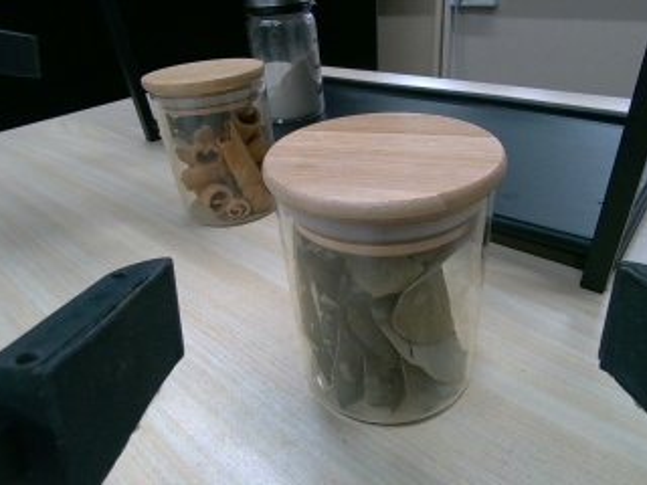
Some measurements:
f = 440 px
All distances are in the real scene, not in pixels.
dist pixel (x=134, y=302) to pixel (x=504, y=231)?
0.191 m
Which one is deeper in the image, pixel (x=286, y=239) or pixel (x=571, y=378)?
pixel (x=571, y=378)
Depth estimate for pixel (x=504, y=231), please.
0.221 m
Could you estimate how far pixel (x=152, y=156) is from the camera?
0.382 m
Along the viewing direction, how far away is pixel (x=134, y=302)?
0.078 m
